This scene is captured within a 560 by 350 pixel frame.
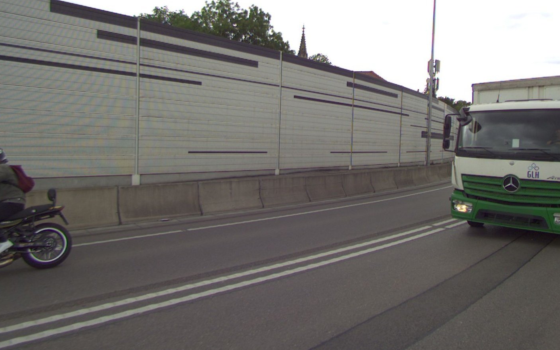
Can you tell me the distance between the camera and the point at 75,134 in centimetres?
969

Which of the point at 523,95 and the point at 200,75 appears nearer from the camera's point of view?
the point at 523,95

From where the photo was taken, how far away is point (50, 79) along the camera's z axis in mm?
9259

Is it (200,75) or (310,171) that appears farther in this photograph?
(310,171)

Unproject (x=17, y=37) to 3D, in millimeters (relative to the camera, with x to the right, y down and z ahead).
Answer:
(-5815, -2921, 8784)

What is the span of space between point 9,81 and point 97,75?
181 centimetres

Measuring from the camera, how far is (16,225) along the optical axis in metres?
5.59

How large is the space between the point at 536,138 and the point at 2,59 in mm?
11460

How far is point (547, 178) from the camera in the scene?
648 centimetres

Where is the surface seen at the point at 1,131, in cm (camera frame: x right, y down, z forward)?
(-607, -91, 878)

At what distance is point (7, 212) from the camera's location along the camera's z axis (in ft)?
17.7

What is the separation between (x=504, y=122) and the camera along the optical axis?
823 cm

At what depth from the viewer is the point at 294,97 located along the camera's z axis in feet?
46.6

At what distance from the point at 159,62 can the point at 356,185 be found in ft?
27.2

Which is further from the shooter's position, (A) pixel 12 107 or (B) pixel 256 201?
(B) pixel 256 201

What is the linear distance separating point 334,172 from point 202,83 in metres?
5.79

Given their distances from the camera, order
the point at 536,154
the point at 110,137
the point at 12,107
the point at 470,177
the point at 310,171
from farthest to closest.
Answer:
the point at 310,171, the point at 110,137, the point at 12,107, the point at 470,177, the point at 536,154

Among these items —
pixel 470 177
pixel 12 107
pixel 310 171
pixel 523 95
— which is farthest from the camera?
pixel 310 171

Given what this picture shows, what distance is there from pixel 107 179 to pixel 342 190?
7.79 m

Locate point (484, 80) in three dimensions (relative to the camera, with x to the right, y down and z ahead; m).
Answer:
(4.67, -2.07, 8.72)

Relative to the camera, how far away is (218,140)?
40.1ft

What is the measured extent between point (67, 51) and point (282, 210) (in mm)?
6585

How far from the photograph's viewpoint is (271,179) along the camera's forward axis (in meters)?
12.0
